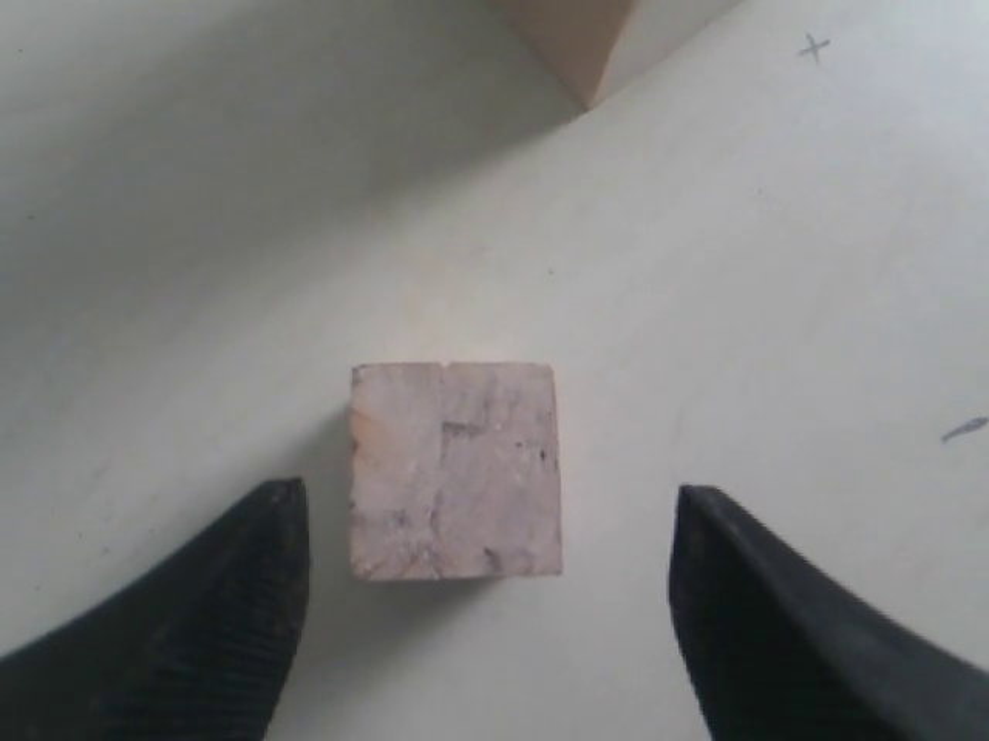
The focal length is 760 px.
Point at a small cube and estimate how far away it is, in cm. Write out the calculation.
Position in the image: (455, 497)
Edge pixels: (456, 365), (456, 578)
Size in the image = 578 - 365 = 213 px
True size ≈ 3.8 cm
Depth = focal length · true size / size in the image = 760 · 3.8 / 213 = 13.6 cm
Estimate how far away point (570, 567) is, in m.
0.177
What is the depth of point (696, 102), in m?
0.200
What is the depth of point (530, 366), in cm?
14.4
